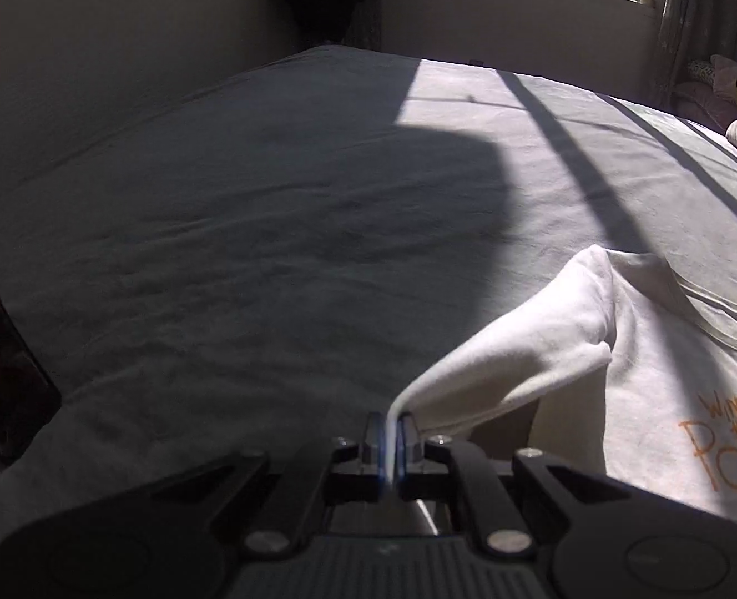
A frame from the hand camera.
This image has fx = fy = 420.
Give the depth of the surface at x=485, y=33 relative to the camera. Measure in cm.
192.3 cm
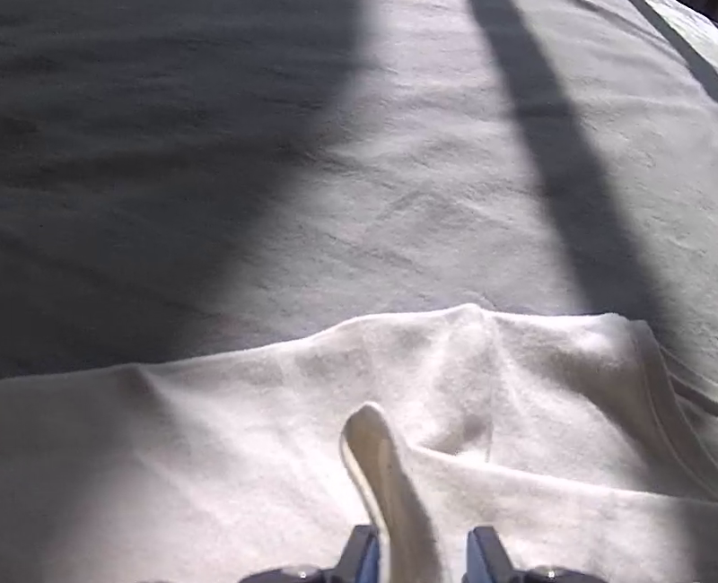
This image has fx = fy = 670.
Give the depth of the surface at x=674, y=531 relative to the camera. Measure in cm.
19.0 cm
